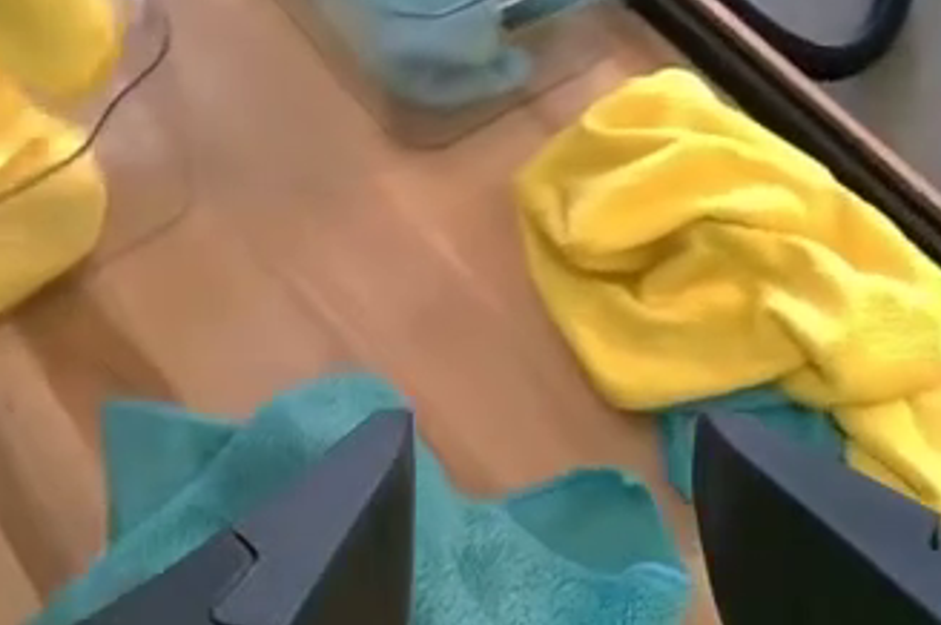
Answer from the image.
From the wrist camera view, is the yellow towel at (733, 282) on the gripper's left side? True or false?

false

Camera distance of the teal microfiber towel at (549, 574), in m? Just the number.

0.363

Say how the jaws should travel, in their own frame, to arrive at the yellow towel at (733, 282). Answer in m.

0.100 right, 0.085 down and 0.286 forward

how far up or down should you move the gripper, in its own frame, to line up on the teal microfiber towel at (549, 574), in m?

0.177 down

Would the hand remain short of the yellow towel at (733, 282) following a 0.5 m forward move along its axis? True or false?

false

